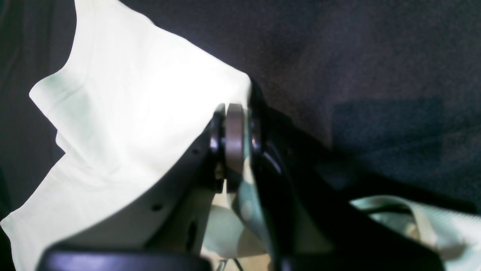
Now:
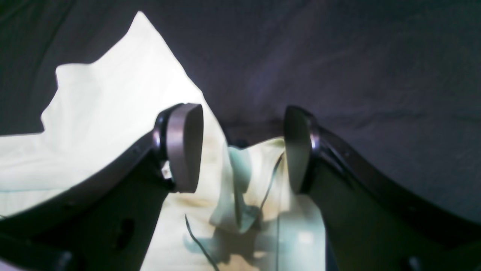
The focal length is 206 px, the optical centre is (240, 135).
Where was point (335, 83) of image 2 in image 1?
[473, 60]
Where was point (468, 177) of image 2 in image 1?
out of view
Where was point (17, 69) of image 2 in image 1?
[38, 153]
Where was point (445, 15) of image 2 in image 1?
out of view
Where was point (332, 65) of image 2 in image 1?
[456, 25]
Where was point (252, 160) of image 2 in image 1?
hidden
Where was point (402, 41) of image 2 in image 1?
out of view
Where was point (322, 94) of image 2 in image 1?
[448, 88]
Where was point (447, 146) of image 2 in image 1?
out of view
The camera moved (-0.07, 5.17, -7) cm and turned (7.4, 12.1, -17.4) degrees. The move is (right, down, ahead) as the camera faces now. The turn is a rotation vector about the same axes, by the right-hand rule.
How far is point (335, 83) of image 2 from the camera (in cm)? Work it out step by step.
Match in image 1: (473, 60)
Lens distortion: too large to triangulate
Depth by eye ≈ 17.2 cm
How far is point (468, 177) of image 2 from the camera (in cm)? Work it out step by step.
Match in image 1: out of view, so can't triangulate
Depth by eye ≈ 14.9 cm
